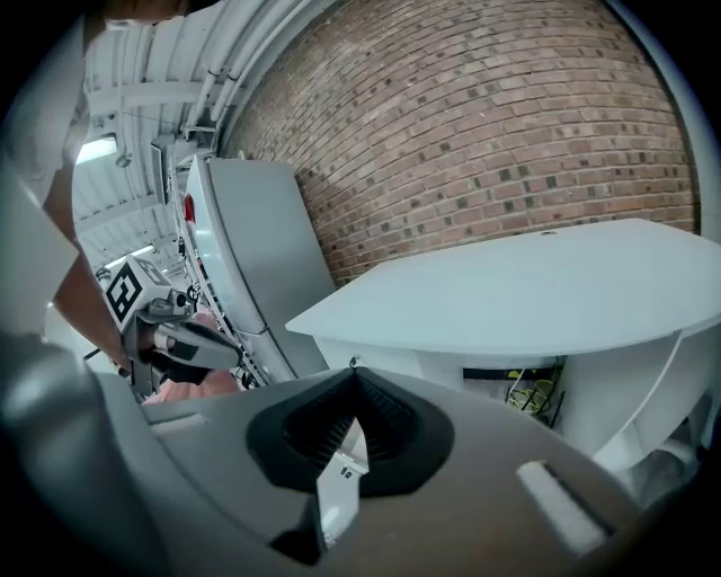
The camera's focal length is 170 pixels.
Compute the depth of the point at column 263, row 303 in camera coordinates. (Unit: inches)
27.8 inches.

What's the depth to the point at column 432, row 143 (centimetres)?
55.1 centimetres.

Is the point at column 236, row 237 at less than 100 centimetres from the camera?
Yes.

